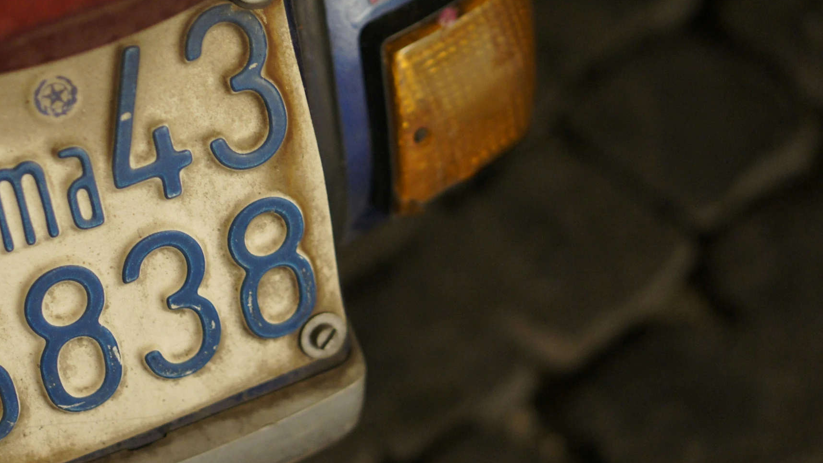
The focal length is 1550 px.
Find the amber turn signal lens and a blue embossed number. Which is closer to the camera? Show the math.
Amber turn signal lens: pixel (466, 78), depth ≈ 60.9 cm
Blue embossed number: pixel (244, 81), depth ≈ 53.3 cm
Depths: 53.3 < 60.9
Closer to the camera: blue embossed number
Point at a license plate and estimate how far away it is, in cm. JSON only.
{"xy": [96, 244], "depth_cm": 52.9}
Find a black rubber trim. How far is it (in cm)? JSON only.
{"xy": [318, 78], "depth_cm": 58.5}
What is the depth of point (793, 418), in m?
0.81
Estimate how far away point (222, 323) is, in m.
0.56
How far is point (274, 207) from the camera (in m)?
0.55
